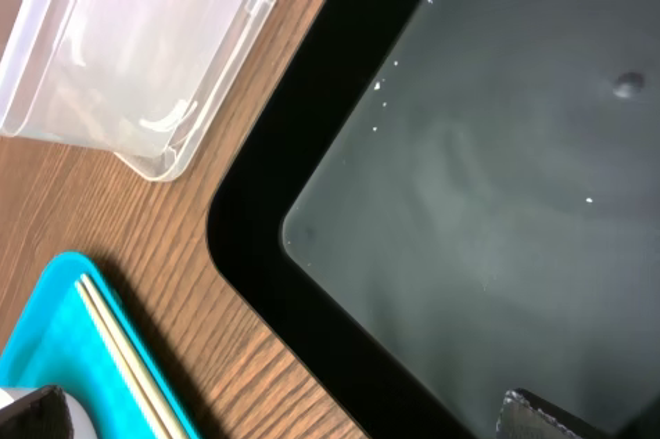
The remaining forward travel before the fingers are even with the teal tray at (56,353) is 19.6 cm.
Measured left/right from the fingertips, the teal tray sits 16.8 cm left.
